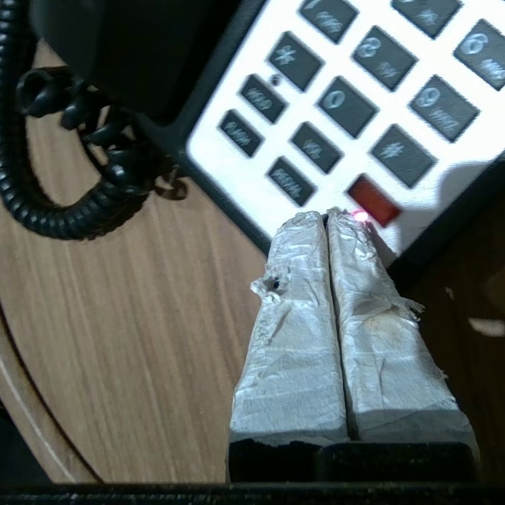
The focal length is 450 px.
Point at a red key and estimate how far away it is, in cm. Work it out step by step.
Location: (374, 200)
Edges: (353, 183), (392, 219)
Span in pixels = √((392 − 353)² + (219 − 183)²) = 53 px
Actual span ≈ 1.5 cm
Depth = focal length × actual span / span in pixels = 450 × 1.5 / 53 = 12.7 cm
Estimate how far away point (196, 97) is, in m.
0.146
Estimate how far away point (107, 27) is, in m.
0.127
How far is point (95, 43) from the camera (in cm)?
12.9
